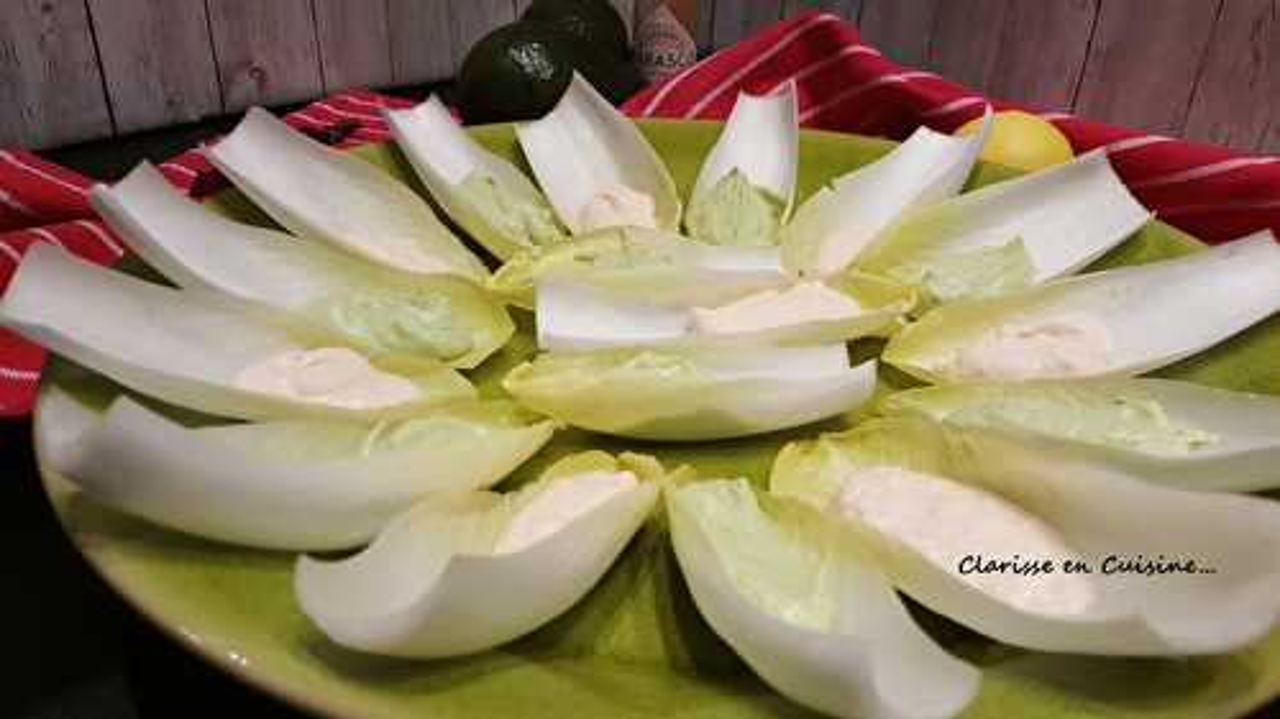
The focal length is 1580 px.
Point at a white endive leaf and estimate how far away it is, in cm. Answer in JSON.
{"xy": [277, 469], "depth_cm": 40.4}
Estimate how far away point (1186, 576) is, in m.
0.394
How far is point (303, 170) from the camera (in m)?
0.564
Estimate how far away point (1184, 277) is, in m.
0.520
